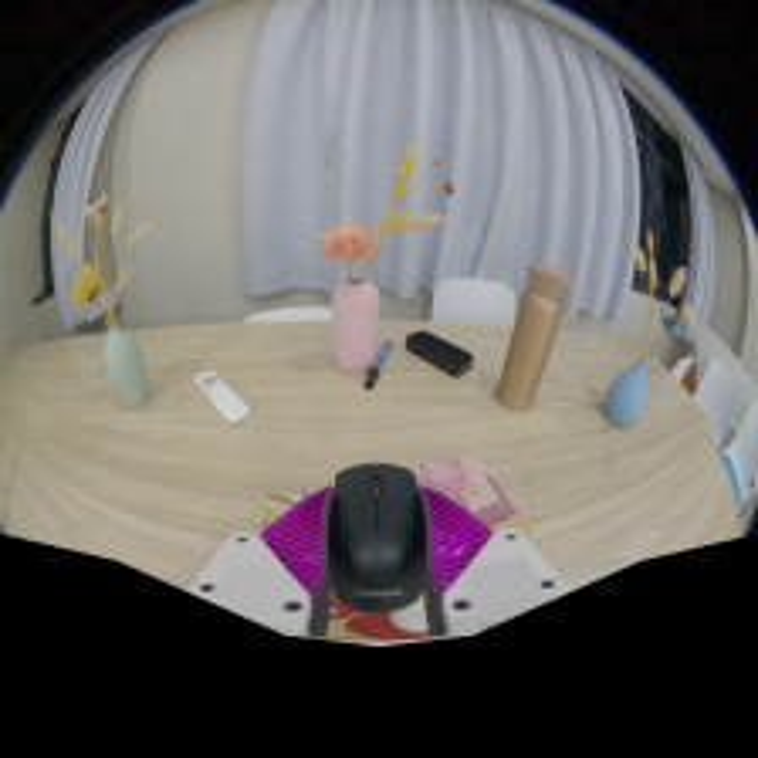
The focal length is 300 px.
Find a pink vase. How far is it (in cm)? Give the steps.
Position in the image: (353, 302)
Endpoints: (333, 324), (377, 324)
Span in pixels = 377 - 333 = 44 px
True span ≈ 6.4 cm
Distance = focal length × true span / span in pixels = 300 × 6.4 / 44 = 43.6 cm
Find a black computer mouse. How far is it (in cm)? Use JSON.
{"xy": [377, 519], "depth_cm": 11.6}
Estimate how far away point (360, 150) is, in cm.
64.3
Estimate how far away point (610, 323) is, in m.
1.17
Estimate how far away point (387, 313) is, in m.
1.09
